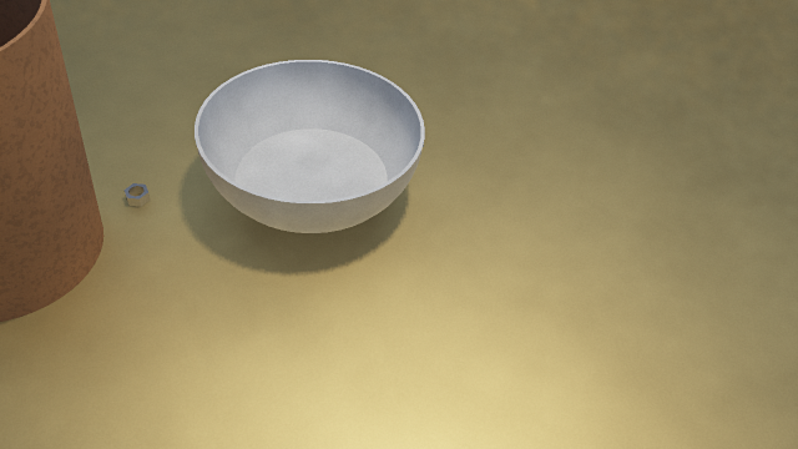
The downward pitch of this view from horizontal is 46°.
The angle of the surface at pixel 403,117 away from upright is 13°.
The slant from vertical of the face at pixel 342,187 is 90°.
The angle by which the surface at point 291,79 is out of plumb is 11°.
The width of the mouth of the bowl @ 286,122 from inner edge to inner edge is 0.097 m.
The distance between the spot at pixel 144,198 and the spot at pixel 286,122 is 0.079 m.
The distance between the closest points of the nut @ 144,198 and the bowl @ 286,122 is 0.031 m.
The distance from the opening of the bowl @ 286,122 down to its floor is 0.031 m.
